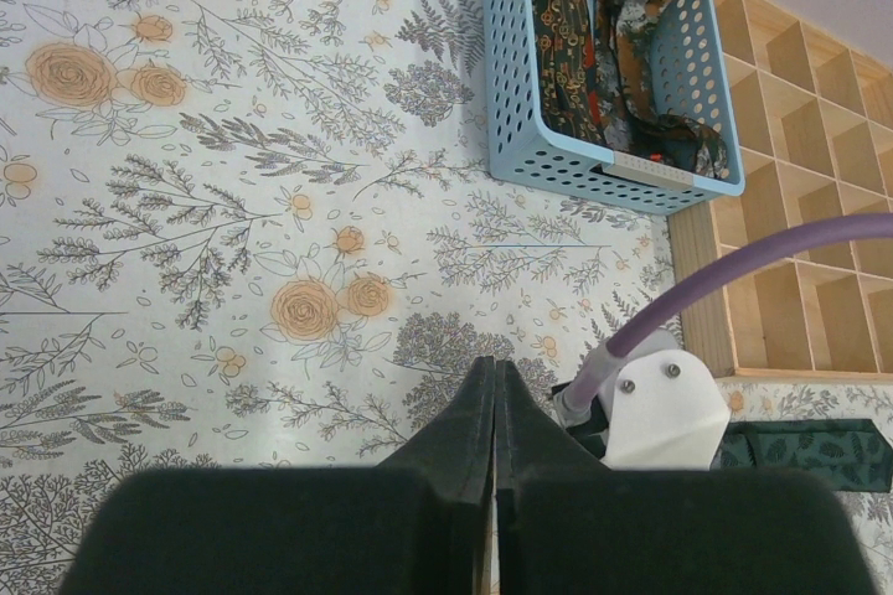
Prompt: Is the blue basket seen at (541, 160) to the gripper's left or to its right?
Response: right

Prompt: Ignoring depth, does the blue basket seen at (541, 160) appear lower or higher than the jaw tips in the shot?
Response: higher

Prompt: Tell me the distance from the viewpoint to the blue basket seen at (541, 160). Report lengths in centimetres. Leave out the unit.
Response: 39.0

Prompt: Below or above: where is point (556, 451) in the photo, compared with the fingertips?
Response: below

